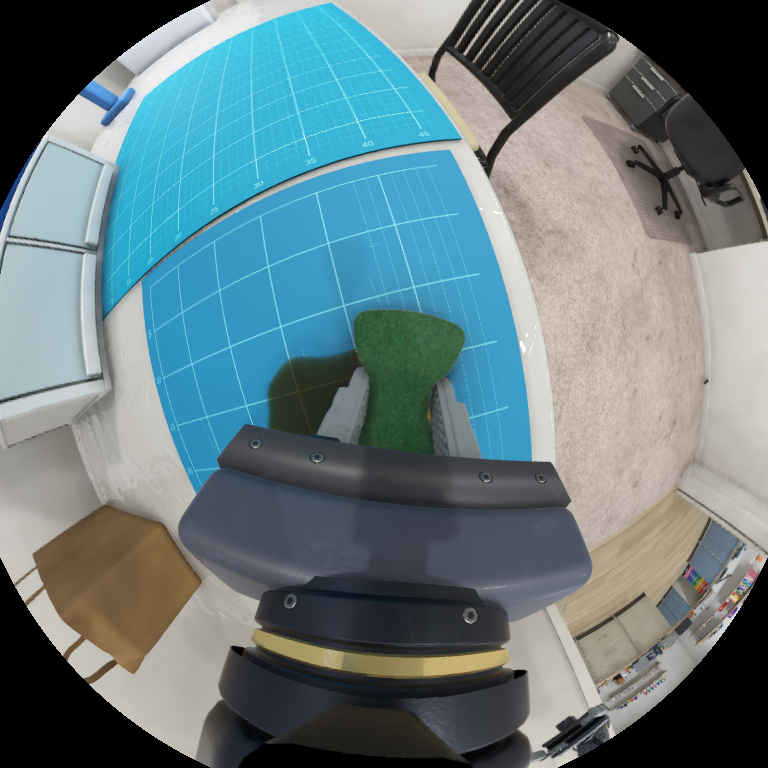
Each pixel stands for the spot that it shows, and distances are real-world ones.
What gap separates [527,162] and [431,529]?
1.43m

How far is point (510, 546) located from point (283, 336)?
18.1cm

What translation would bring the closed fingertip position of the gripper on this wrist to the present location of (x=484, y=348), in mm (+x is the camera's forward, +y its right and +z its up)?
(6, 60, 26)

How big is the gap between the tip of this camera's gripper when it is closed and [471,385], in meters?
0.05

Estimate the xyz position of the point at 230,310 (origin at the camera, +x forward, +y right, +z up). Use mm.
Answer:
(173, -124, 59)

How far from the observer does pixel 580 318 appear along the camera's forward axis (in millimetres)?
843

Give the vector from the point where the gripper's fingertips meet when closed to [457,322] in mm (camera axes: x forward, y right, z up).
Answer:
(4, 39, 44)

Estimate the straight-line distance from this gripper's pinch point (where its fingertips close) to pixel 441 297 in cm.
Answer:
6.7

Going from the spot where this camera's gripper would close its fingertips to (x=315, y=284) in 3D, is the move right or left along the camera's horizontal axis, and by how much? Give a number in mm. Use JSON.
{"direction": "left", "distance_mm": 60}

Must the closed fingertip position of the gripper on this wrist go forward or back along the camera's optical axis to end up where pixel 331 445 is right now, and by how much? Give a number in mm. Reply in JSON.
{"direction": "back", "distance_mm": 88}

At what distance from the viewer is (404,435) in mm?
148

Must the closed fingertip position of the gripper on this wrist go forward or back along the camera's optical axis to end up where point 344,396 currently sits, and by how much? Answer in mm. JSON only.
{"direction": "back", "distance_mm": 39}

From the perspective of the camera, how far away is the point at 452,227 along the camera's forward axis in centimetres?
15.6

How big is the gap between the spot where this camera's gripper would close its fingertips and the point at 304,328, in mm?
80

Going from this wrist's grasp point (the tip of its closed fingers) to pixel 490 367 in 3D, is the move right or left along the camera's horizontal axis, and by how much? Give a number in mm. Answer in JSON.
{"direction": "right", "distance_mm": 65}

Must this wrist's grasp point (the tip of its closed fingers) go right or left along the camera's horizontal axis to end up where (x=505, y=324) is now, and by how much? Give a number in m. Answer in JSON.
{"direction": "right", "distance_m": 0.076}

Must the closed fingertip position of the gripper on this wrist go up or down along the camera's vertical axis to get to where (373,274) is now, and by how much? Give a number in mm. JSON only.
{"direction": "up", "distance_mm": 77}

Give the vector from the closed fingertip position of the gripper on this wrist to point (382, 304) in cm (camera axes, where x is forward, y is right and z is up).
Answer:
(0.4, -1.2, 5.5)

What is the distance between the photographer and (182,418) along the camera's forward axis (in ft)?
0.63

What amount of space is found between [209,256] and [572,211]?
137.8 cm
